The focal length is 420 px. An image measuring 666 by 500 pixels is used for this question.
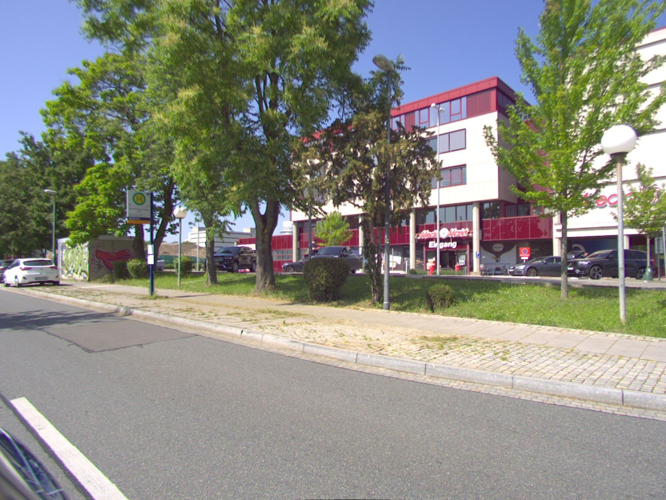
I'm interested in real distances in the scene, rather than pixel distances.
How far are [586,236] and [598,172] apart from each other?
2788cm

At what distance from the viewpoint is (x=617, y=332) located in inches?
273

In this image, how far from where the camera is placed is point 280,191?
47.6 feet

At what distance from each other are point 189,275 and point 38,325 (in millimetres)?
12984

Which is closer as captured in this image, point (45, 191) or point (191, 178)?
point (191, 178)

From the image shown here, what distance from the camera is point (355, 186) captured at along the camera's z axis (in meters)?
11.2

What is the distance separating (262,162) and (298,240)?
158ft

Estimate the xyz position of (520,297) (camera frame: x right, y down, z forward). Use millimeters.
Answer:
(4667, 1147, 10148)

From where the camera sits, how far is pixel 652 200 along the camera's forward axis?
2018 cm

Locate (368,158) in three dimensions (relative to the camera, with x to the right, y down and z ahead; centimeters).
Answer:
(92, -229, 1064)

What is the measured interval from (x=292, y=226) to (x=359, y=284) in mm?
45524

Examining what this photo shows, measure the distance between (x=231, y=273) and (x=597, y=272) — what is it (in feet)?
68.6

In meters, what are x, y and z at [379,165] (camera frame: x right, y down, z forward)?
(1.03, -1.82, 9.13)

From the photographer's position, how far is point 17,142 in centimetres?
3591

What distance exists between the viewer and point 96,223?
23.4m

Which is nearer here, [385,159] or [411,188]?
[385,159]

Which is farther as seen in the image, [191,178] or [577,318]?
[191,178]

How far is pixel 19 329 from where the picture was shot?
902 cm

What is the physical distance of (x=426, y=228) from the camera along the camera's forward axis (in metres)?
45.4

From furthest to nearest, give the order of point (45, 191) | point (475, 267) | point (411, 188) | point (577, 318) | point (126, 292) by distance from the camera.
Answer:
point (475, 267)
point (45, 191)
point (126, 292)
point (411, 188)
point (577, 318)

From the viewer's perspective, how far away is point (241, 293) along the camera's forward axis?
49.4 feet

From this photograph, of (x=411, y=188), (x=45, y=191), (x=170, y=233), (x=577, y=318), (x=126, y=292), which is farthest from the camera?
(x=45, y=191)

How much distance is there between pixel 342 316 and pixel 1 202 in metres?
36.4
